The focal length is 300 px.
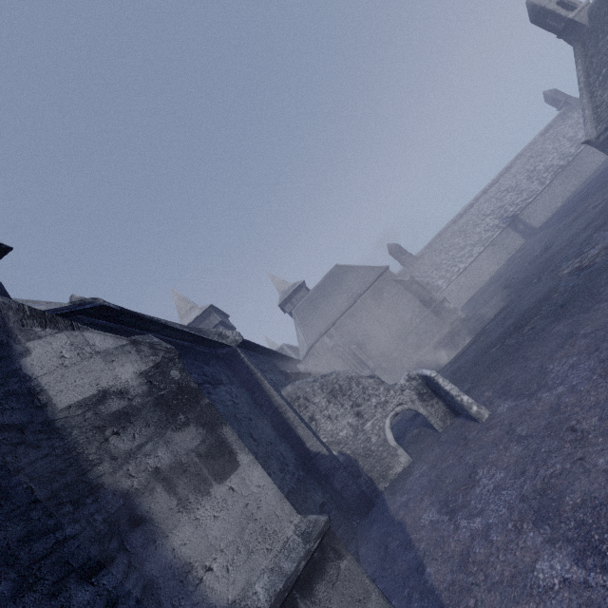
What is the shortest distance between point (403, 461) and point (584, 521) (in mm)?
6676

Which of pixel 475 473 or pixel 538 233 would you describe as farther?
pixel 538 233

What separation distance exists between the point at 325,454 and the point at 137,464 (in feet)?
27.0

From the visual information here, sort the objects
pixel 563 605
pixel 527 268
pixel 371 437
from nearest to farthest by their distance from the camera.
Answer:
1. pixel 563 605
2. pixel 371 437
3. pixel 527 268

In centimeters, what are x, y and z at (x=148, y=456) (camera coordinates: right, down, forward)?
(-149, 146, 291)

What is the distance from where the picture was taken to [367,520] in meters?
9.05

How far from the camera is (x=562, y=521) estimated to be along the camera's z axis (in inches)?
157

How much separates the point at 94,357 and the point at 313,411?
859cm

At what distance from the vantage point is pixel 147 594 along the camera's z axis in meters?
2.24

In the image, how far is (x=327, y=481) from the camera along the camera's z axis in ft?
32.0

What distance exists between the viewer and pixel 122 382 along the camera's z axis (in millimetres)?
3268

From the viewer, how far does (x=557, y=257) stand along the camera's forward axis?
16297 millimetres

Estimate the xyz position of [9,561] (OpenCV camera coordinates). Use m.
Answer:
(-1.72, 1.51, 1.78)

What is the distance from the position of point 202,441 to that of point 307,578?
5.15 ft

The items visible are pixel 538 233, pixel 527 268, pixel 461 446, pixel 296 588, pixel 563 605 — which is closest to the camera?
pixel 296 588

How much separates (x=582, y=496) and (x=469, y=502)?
89.1 inches

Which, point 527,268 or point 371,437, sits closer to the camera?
point 371,437

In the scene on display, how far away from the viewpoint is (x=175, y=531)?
2.60 meters

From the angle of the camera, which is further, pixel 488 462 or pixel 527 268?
pixel 527 268

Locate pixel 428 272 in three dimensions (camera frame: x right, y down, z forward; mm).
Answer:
(16656, -4243, 40531)

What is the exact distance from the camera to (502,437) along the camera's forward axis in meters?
6.73

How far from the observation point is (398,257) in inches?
1750

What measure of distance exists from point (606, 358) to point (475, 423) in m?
3.48
